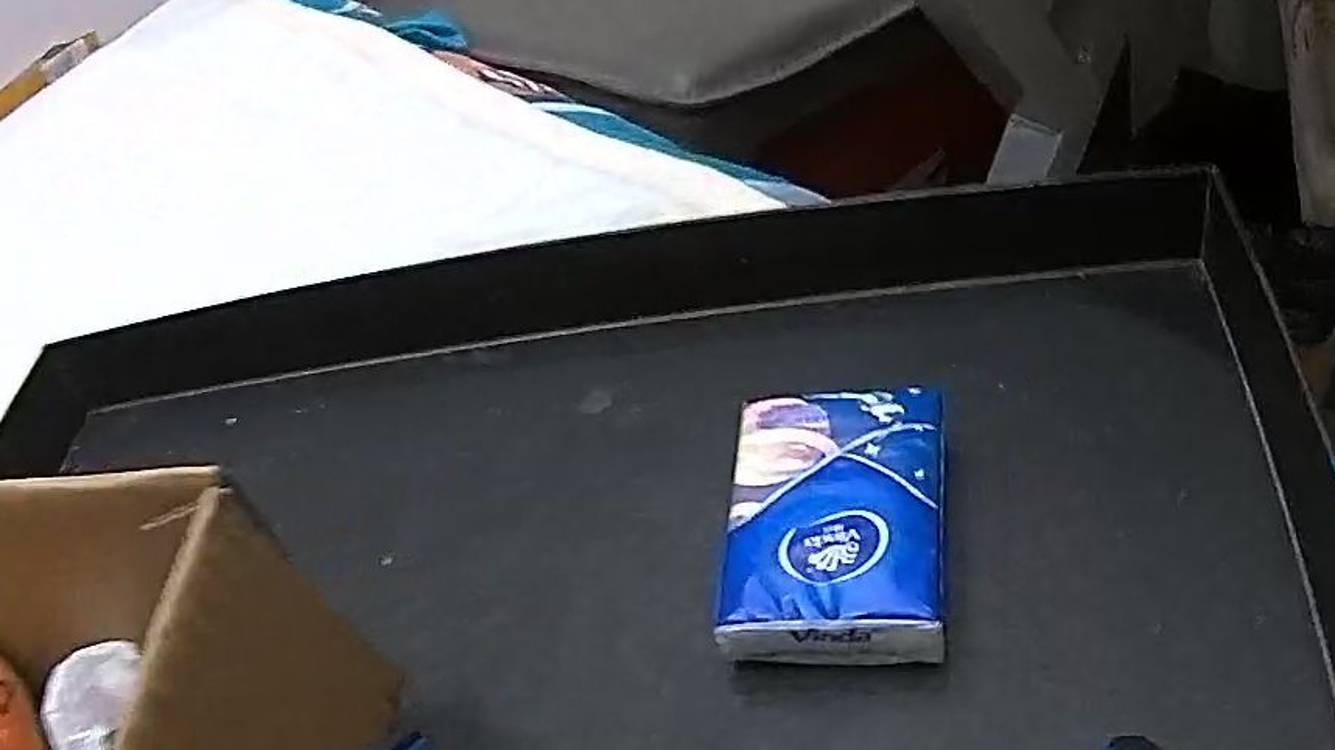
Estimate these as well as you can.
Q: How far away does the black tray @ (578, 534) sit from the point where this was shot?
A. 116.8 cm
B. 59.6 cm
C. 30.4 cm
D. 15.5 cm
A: C
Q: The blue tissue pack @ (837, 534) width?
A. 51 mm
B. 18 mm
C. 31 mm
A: A
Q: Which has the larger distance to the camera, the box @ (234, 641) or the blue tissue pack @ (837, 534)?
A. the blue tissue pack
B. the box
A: A
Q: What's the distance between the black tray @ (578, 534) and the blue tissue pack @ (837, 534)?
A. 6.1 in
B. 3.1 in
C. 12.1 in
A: B
